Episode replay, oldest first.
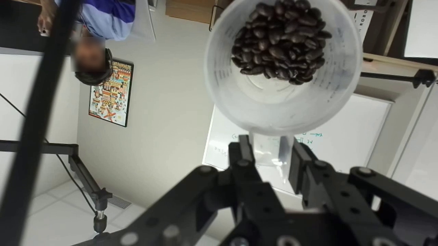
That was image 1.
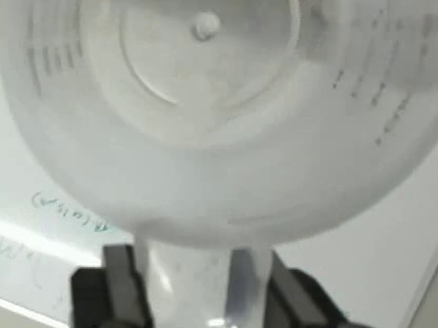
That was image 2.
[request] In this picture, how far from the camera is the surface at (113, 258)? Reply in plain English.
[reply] The camera is 159 millimetres from the surface at (113, 258).
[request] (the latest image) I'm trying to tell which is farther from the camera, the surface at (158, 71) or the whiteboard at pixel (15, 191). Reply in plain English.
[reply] That's the whiteboard at pixel (15, 191).
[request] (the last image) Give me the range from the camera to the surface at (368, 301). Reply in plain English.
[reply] The camera is 2134 millimetres from the surface at (368, 301).
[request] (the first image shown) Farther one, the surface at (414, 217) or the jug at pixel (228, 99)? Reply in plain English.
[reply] The farther one is the jug at pixel (228, 99).
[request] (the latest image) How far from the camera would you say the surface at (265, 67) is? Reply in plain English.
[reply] The depth is 174 millimetres.
